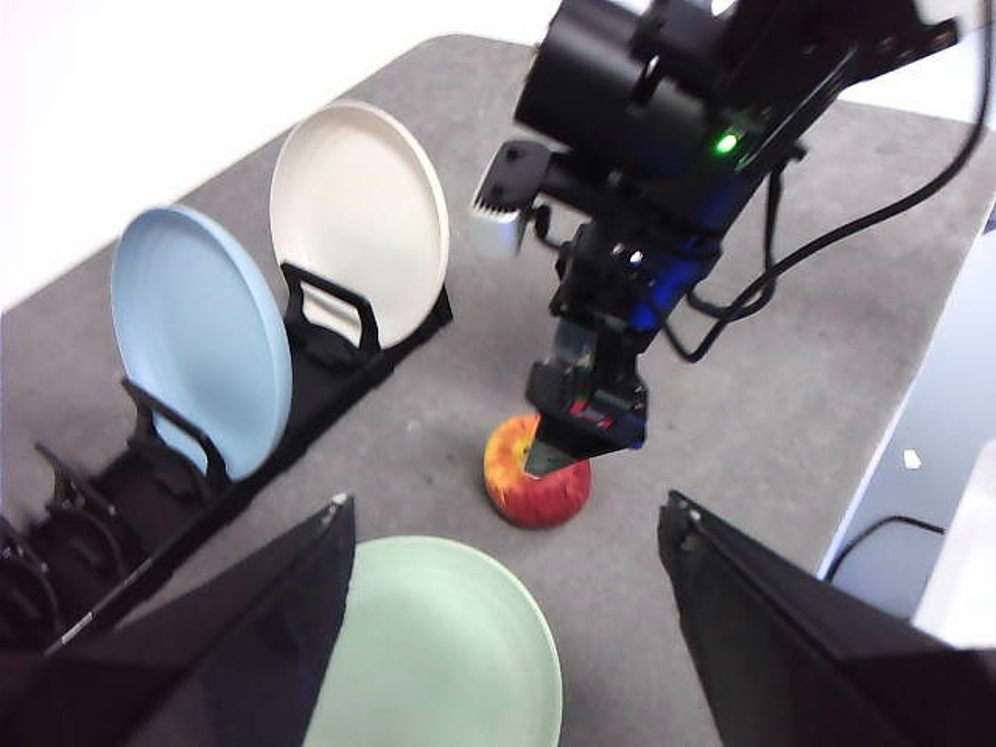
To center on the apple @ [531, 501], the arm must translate right.
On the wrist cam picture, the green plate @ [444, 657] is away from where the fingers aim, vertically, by 235 mm down.
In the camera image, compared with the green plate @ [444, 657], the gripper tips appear higher.
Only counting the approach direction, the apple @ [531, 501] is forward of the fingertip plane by 268 mm.
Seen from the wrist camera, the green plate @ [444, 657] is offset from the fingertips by 39 mm to the left.
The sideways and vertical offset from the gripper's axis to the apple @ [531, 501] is 14 mm to the right and 156 mm down.
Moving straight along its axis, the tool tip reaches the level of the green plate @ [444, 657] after 222 mm.
